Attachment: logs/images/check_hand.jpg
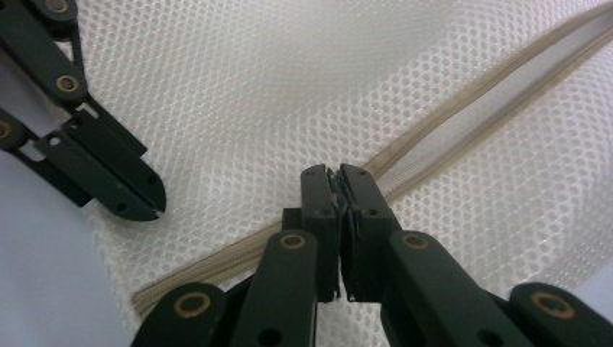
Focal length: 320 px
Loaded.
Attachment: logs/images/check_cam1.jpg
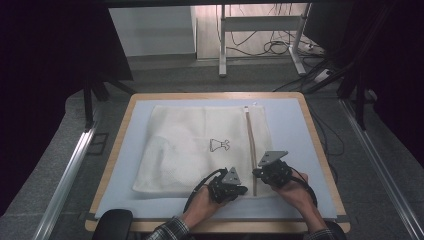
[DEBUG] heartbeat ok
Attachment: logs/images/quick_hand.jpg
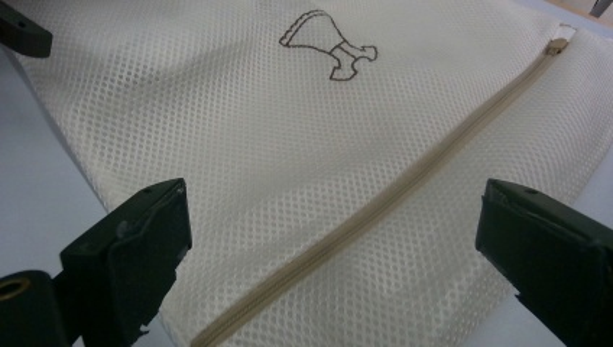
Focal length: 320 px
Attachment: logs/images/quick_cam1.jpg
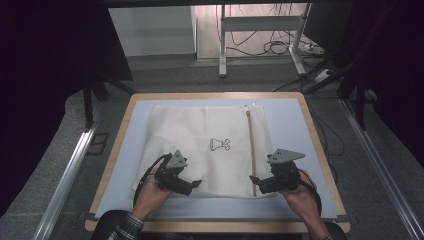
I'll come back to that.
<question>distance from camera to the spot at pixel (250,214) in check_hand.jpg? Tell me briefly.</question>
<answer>95 mm.</answer>
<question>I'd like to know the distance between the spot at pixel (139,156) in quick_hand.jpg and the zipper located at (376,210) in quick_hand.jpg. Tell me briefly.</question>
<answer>Around 139 mm.</answer>
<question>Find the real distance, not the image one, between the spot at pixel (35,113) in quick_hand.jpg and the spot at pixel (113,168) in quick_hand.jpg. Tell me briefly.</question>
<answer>It comes to 89 mm.</answer>
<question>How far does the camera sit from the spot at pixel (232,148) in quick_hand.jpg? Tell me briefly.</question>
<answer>Estimated at 194 mm.</answer>
